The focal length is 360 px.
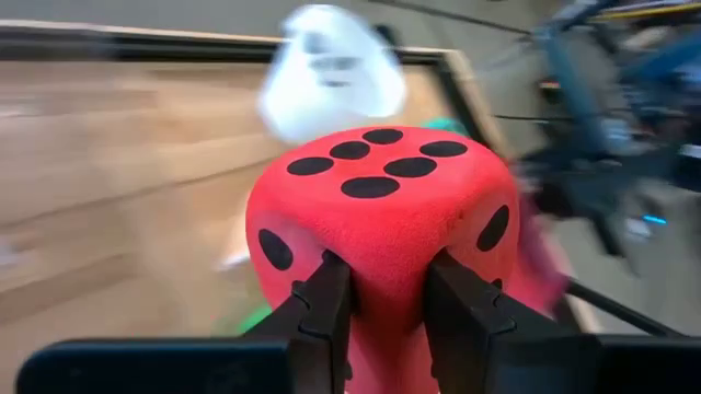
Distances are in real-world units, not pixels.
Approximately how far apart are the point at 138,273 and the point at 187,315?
0.179 ft

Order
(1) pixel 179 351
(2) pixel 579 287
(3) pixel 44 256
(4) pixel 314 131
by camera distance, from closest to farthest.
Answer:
(1) pixel 179 351
(3) pixel 44 256
(4) pixel 314 131
(2) pixel 579 287

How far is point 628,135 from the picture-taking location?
3.309ft

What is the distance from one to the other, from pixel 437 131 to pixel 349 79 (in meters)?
0.369

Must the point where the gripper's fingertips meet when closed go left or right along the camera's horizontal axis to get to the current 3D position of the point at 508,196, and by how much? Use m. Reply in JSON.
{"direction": "right", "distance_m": 0.040}

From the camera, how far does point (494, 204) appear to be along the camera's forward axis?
0.109 metres

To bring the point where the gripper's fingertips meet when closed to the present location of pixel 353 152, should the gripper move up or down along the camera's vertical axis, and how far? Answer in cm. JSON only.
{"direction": "up", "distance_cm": 3.6}

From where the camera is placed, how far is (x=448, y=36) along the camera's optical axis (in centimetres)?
301.9

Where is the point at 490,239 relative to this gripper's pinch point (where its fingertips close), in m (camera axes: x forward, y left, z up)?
(0.003, -0.033, 0.007)

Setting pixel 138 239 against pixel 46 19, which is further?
pixel 46 19

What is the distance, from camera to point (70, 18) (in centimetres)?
34.4

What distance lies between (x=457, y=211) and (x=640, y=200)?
1374 mm

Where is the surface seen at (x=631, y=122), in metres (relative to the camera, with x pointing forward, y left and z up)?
(1.029, -0.815, 0.230)

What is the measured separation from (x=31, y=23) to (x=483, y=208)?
1.308 feet

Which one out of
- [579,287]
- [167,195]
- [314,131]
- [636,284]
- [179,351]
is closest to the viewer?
[179,351]

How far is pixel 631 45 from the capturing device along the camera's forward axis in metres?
1.026

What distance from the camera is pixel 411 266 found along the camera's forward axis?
0.088 metres

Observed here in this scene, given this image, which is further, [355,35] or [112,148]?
[355,35]

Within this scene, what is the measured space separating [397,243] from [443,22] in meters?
3.437

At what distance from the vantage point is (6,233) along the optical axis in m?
0.252

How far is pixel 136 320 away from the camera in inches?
11.10

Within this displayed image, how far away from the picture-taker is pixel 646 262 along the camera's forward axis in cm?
99.0

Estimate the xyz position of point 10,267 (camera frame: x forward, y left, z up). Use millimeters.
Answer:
(248, 242, -47)

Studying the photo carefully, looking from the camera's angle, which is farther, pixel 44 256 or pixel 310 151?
pixel 44 256

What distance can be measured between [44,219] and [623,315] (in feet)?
2.741

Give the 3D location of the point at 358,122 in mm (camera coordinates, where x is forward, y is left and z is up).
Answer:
(385, -6, 85)

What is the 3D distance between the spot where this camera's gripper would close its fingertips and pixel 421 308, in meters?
0.021
